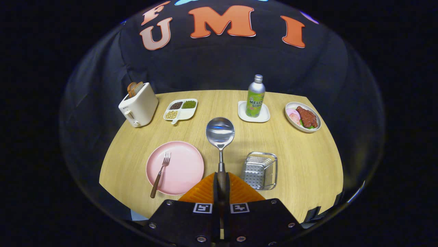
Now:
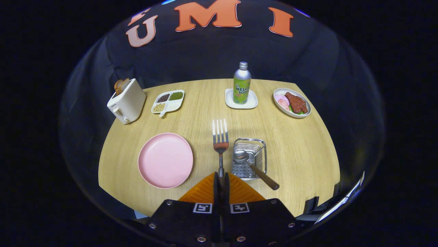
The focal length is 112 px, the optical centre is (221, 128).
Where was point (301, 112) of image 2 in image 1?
[312, 126]
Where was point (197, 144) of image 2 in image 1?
[208, 154]
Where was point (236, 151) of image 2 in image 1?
[247, 163]
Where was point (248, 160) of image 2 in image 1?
[257, 172]
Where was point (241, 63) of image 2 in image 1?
[256, 76]
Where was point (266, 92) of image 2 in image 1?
[278, 106]
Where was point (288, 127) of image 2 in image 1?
[298, 141]
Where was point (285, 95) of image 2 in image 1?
[296, 109]
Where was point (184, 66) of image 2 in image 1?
[198, 75]
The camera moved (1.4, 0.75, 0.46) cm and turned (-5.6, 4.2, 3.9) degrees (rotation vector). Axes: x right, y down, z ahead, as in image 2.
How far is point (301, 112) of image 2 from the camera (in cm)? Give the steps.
Same point in image 1: (312, 126)
Lens distortion: too large to triangulate
Estimated depth ≈ 38.2 cm
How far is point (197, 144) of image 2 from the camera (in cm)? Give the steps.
Same point in image 1: (208, 154)
Lens distortion: too large to triangulate
Estimated depth ≈ 34.6 cm
